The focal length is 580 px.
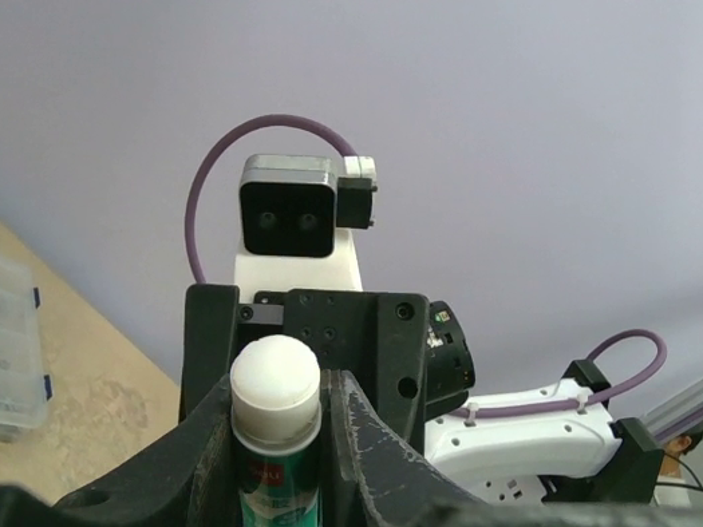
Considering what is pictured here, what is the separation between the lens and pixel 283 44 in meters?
0.674

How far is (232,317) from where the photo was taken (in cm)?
23.0

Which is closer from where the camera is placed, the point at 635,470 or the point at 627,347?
the point at 635,470

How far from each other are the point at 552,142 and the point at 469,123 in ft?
0.333

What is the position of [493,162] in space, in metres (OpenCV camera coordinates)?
(0.170, -0.121, 0.710)

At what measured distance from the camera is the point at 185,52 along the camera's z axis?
2.225ft

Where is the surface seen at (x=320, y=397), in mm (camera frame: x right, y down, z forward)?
(-7, 30, 128)

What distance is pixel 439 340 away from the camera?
1.066ft

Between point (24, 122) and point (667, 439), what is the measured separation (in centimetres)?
94.8

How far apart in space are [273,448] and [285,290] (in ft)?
0.489

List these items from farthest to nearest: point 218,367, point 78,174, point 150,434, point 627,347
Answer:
point 627,347 → point 78,174 → point 150,434 → point 218,367

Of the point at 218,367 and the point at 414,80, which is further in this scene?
the point at 414,80

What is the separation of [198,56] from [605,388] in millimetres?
559

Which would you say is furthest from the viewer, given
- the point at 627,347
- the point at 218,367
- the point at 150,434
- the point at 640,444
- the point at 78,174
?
the point at 627,347

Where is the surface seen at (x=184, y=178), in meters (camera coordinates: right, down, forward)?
(-0.213, -0.107, 0.722)

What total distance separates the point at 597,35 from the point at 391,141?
25.4 cm

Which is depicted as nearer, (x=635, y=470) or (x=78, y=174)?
(x=635, y=470)

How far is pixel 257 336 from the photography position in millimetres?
249

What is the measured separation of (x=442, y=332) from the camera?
0.326 meters

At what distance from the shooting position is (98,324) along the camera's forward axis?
28.54 inches

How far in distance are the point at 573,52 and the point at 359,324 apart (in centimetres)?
55.6

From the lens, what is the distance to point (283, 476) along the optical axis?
0.120 meters

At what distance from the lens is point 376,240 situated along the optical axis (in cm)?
74.3
